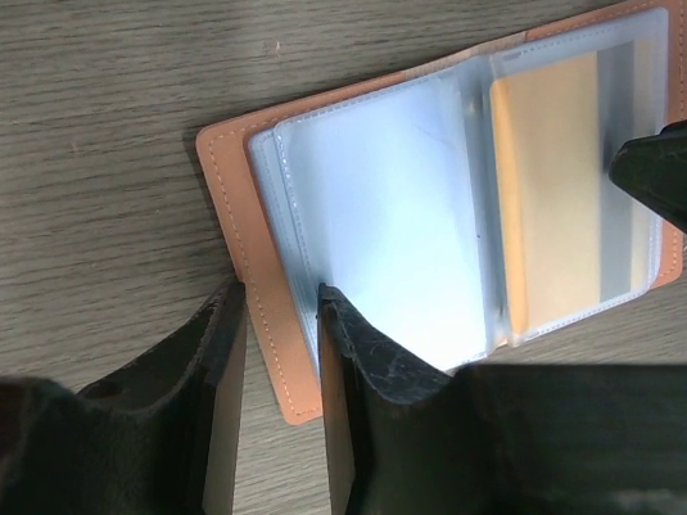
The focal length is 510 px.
From the camera's view, to catch the wallet before it topples sideways into the tan leather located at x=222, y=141, put the support on its right or left side? -> left
Someone sees this photo directly on a screen. Which half, left or right, should they look at to find the tan leather? -> left
From the wrist camera's view, which side of the wallet faces toward the gripper: right or left? -> left
